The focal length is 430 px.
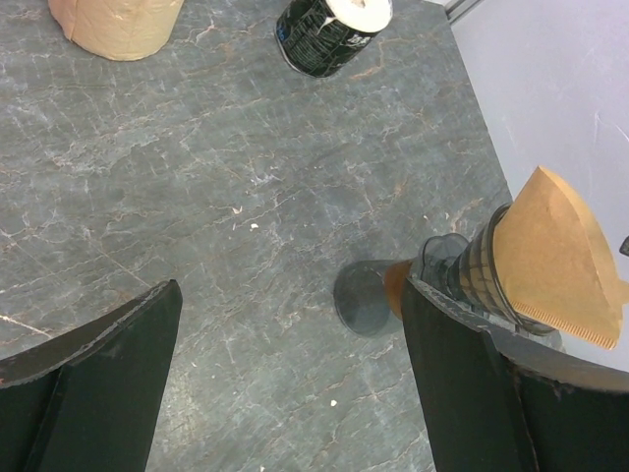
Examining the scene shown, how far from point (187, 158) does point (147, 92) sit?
7.7 cm

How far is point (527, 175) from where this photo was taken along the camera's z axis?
76.1cm

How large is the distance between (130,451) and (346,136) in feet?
1.642

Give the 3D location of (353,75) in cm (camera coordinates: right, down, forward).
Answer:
(5.4, -22.5, 59.7)

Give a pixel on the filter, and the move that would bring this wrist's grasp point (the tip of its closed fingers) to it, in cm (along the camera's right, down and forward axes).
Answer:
(555, 261), offset (17.4, -0.2, 14.8)

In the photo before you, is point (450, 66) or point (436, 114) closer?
point (436, 114)

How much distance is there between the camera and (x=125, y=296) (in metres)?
0.360

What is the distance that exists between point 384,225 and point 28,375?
507 mm

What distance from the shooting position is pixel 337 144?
0.546 m

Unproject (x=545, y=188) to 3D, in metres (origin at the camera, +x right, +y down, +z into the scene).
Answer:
(0.165, -0.034, 0.308)

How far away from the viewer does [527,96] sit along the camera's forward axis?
2.446ft

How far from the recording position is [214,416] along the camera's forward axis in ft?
1.234

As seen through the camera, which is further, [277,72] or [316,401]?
[277,72]

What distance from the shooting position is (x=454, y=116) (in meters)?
0.709

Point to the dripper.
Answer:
(462, 280)

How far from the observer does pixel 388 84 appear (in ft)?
2.087

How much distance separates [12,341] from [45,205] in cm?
11.2

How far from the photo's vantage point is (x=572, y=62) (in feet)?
2.248

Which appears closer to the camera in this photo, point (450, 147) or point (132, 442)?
point (132, 442)
